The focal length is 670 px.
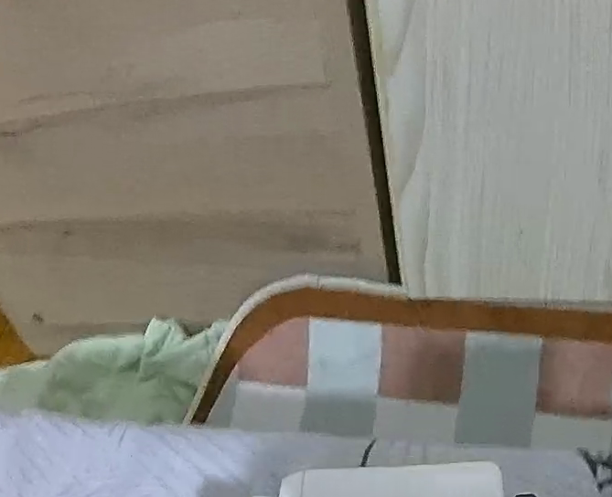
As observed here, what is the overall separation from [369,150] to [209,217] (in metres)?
0.16

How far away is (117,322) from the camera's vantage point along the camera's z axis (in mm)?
708

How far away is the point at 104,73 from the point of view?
1.647 feet

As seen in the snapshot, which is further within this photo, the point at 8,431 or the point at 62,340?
the point at 62,340

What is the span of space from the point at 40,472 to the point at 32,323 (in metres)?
0.58

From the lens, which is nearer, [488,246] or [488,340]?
[488,246]

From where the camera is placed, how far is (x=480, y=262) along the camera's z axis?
1.675ft

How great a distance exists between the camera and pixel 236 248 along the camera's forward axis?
596 mm

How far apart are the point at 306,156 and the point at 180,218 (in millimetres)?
137

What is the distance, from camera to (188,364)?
0.65 m

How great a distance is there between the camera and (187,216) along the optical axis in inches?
22.99

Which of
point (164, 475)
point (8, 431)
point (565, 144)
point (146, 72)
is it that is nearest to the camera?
point (164, 475)

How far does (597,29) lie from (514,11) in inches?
2.03

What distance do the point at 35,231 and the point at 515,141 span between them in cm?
45.6

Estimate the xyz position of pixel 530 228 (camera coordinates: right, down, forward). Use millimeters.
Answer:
(163, -17, 481)

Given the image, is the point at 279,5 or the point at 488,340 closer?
the point at 279,5

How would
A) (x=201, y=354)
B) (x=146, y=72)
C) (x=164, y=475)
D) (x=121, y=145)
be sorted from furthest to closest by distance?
(x=201, y=354) → (x=121, y=145) → (x=146, y=72) → (x=164, y=475)

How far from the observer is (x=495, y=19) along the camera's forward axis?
38.5 centimetres

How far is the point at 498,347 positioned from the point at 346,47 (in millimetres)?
281

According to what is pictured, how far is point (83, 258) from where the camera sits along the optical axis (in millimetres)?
651

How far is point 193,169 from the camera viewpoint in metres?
0.55

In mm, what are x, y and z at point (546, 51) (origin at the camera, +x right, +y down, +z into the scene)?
(143, -126, 390)

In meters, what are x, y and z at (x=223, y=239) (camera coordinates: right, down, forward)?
(-0.072, -0.008, 0.593)
